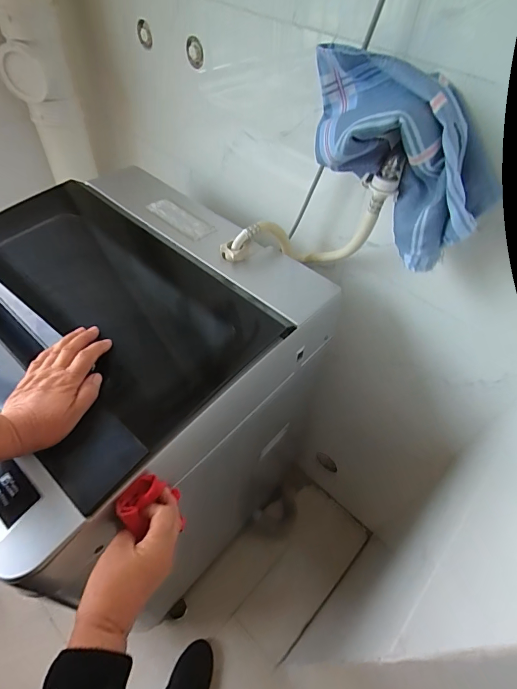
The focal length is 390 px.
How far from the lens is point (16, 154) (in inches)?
39.93

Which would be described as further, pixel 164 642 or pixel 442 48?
pixel 164 642

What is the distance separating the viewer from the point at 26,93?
0.83m

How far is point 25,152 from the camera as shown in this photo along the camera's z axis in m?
1.01

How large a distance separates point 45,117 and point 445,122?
868 mm

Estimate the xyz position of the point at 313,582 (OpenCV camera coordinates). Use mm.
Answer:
(162, 707, 1169)

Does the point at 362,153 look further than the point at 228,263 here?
No

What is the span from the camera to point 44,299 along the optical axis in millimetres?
768

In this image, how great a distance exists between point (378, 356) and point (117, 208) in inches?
22.45

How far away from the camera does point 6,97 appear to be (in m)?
0.92

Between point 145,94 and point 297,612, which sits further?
point 297,612

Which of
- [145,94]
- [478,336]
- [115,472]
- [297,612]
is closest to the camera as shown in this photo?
[115,472]

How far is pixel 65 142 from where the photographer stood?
0.95 metres

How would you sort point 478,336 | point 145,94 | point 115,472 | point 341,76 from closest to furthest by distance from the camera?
point 115,472, point 341,76, point 478,336, point 145,94

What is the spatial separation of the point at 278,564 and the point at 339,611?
209mm

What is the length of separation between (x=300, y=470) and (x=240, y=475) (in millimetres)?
342

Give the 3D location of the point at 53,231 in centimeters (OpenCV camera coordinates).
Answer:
(-37.7, -20.8, 72.5)

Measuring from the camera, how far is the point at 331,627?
106.8 centimetres

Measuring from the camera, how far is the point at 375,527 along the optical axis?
1.20m

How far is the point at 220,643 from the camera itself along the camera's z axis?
1.05 meters

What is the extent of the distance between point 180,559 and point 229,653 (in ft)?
1.02

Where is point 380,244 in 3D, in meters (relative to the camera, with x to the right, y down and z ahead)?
(0.202, -0.167, 0.655)

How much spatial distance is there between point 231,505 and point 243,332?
2.341 ft
